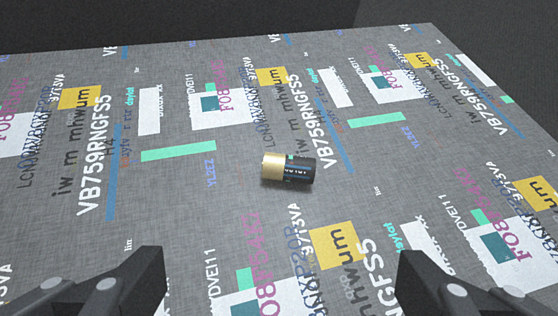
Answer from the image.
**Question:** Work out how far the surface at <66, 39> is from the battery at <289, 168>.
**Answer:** 63.9 cm

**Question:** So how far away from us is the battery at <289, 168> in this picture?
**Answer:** 25.1 cm

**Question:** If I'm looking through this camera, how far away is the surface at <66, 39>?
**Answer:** 58.7 cm

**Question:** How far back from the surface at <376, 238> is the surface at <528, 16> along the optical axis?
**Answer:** 180.6 cm

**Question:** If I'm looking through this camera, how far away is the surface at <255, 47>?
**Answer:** 39.7 cm

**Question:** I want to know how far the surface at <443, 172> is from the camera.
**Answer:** 29.1 cm

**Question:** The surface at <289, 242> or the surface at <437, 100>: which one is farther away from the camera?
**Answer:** the surface at <437, 100>

